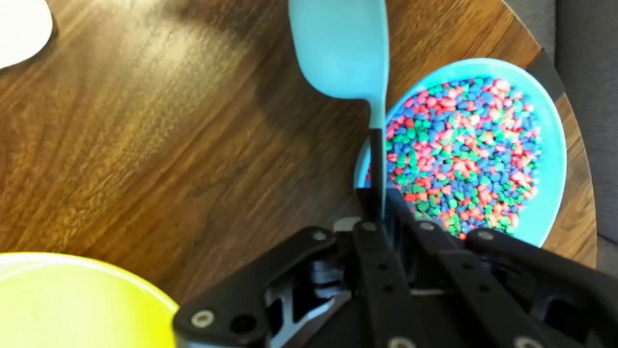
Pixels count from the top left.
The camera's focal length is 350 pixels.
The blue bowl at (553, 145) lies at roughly 26.7 centimeters from the camera.
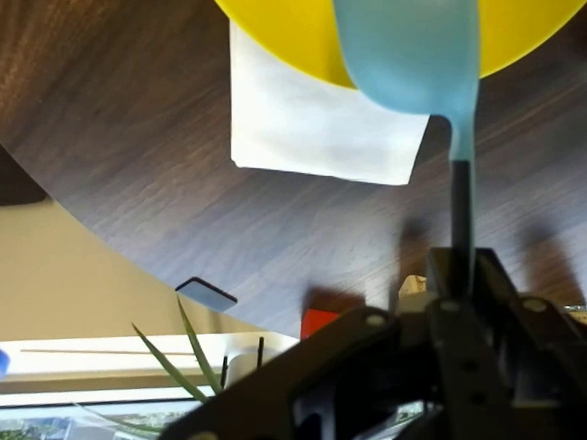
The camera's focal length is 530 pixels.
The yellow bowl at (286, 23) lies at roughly 24.2 centimeters from the camera.
